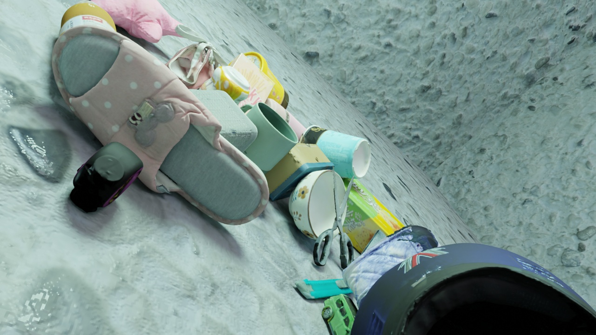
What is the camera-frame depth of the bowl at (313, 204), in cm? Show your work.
Edge pixels: (315, 171), (315, 239)
Real size parallel to the image plane ≈ 11.0 cm
Size in pixels = 239 - 171 = 68 px
Focal length ≈ 430 px
Depth = focal length * real size / size in pixels = 430 * 11.0 / 68 = 69.6 cm
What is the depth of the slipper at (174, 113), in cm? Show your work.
Edge pixels: (62, 32), (249, 221)
Real size parallel to the image plane ≈ 28.1 cm
Size in pixels = sqrt((249 - 62)^2 + (221 - 32)^2) = 266 px
Depth = focal length * real size / size in pixels = 430 * 28.1 / 266 = 45.4 cm
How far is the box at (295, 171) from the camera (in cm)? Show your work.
Edge pixels: (269, 198), (329, 160)
Real size parallel to the image plane ≈ 12.3 cm
Size in pixels = sqrt((329 - 269)^2 + (198 - 160)^2) = 71 px
Depth = focal length * real size / size in pixels = 430 * 12.3 / 71 = 74.5 cm
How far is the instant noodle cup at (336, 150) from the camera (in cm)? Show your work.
Edge pixels: (299, 141), (370, 161)
Real size parallel to the image plane ≈ 14.7 cm
Size in pixels = sqrt((370 - 299)^2 + (161 - 141)^2) = 74 px
Depth = focal length * real size / size in pixels = 430 * 14.7 / 74 = 85.4 cm
